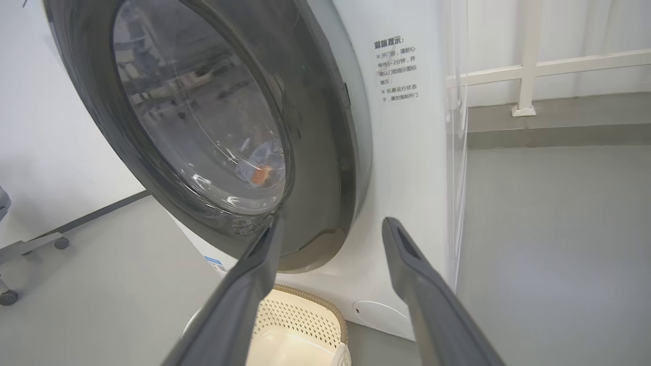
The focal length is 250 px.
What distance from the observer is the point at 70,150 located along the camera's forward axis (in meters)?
1.287

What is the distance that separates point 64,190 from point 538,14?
225.7cm

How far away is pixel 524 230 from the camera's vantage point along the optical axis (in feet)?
1.792

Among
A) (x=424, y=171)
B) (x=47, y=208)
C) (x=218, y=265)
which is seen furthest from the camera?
(x=47, y=208)

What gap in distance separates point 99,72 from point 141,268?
80.3 centimetres

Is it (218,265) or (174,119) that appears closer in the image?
(174,119)

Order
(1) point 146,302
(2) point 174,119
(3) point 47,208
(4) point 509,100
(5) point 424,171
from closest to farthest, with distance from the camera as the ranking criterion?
(5) point 424,171 < (2) point 174,119 < (1) point 146,302 < (4) point 509,100 < (3) point 47,208

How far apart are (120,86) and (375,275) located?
45.2 cm

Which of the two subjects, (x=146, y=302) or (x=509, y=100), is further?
(x=509, y=100)

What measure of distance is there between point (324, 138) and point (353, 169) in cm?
3.4

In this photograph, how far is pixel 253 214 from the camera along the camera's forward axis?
0.386 meters

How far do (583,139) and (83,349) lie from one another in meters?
1.519

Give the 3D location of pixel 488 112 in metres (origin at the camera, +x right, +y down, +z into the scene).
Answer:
(0.588, -0.244, 0.892)

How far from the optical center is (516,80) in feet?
2.655

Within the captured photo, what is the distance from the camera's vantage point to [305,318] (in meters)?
0.466

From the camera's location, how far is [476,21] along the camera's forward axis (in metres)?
0.779

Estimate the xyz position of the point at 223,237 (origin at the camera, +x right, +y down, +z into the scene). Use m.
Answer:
(-0.171, 0.097, 0.416)

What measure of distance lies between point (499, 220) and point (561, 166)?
0.933 ft

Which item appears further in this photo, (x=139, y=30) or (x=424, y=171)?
(x=139, y=30)

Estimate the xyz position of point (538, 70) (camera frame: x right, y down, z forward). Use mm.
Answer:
(658, -339, 748)

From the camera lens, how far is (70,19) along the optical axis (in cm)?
27.7

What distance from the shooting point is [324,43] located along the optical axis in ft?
0.545

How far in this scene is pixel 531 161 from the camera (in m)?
0.721
